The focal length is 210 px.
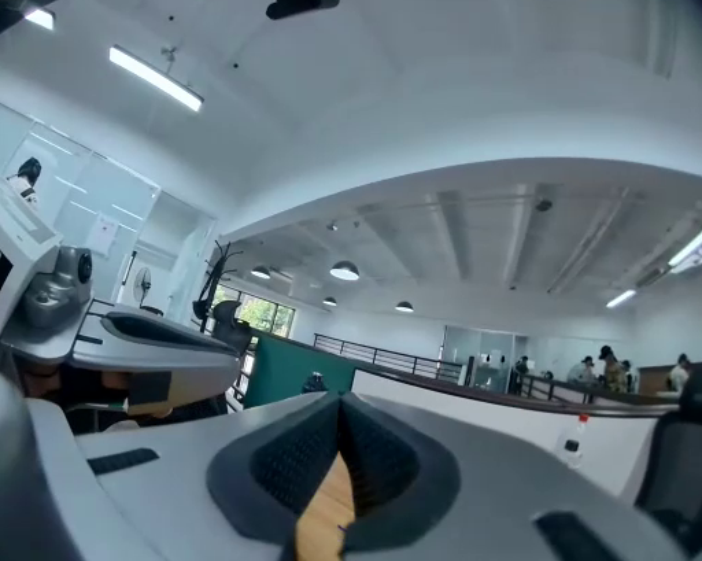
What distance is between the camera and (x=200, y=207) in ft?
8.31

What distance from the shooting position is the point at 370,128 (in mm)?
1636

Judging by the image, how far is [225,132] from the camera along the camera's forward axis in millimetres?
2134

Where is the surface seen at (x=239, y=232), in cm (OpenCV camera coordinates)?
(-148.5, -65.8, 254.1)

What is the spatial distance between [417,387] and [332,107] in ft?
9.09

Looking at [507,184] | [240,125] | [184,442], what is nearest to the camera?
[184,442]

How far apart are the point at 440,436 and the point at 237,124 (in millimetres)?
3196

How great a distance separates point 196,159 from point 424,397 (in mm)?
3520

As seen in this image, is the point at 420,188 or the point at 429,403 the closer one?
the point at 429,403

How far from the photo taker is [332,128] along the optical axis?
2.03 metres

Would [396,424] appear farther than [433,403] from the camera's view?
No

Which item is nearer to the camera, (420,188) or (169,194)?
(420,188)

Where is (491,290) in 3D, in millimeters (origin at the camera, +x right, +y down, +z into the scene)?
(3263, 190, 4352)

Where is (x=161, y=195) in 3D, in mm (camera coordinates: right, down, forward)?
(-2637, -1243, 2173)

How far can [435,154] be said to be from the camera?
45.43 inches

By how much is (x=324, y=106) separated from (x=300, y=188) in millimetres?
1149

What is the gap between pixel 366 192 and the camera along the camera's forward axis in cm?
138.7

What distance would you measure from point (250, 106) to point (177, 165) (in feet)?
4.10

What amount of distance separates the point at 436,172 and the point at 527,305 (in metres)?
4.51

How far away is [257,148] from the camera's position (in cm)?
255.8

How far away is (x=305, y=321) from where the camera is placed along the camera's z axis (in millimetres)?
5392

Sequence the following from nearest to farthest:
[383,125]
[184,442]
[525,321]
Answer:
[184,442] < [383,125] < [525,321]

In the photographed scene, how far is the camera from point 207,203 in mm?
2581
